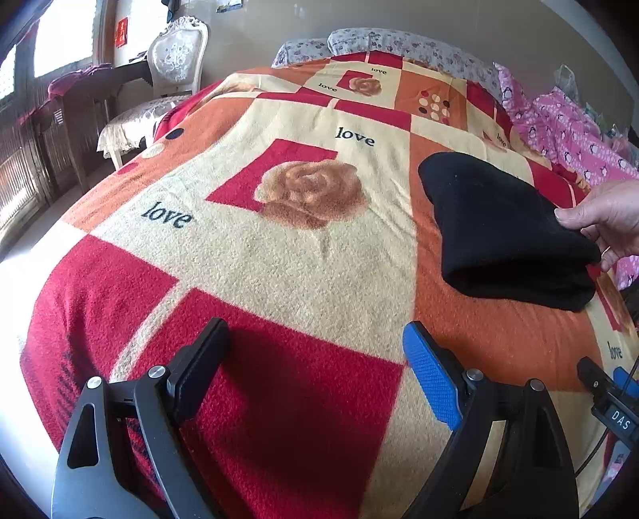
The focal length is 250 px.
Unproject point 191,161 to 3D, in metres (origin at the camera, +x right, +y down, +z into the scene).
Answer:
(-0.150, -0.120, 0.250)

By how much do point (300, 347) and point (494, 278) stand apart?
0.467 ft

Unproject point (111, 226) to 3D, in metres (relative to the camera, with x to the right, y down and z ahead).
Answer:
(-0.180, -0.030, 0.160)

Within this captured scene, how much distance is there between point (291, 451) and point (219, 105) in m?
0.46

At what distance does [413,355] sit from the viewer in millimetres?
104

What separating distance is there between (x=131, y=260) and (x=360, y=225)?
174 mm

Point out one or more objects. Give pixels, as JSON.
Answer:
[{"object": "white ornate chair", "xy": [175, 60]}, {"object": "dark table", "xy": [92, 88]}]

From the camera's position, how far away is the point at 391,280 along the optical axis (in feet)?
0.51

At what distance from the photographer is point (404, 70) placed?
2.128ft

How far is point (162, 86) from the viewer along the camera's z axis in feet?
3.35

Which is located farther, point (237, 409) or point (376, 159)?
point (376, 159)

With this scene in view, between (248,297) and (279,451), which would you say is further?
(248,297)

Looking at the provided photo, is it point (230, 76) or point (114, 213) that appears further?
point (230, 76)

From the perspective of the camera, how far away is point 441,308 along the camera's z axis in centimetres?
14.1

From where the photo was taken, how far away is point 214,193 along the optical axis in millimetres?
203

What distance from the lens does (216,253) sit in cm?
15.3

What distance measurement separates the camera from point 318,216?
192 millimetres

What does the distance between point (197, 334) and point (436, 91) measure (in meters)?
0.92
